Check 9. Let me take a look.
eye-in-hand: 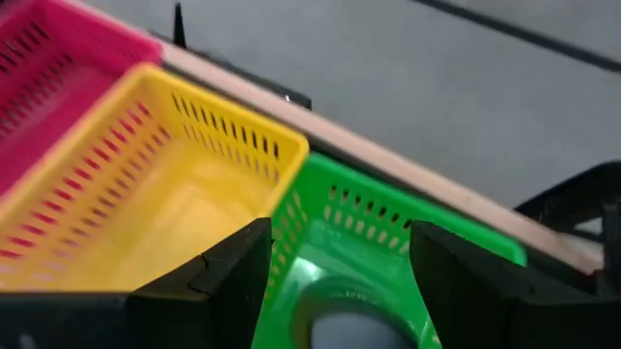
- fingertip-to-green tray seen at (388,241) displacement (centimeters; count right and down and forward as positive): 3.4, 4.4, 6.2
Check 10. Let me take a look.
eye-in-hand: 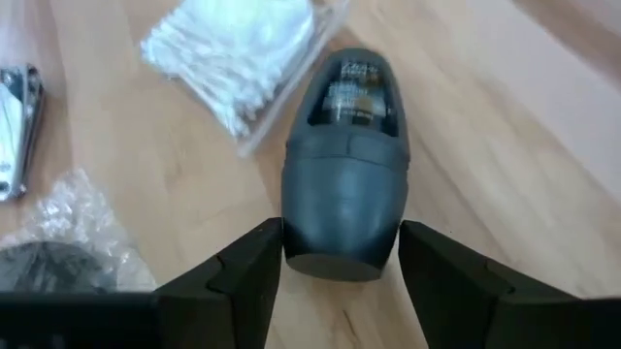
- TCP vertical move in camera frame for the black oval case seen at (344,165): up
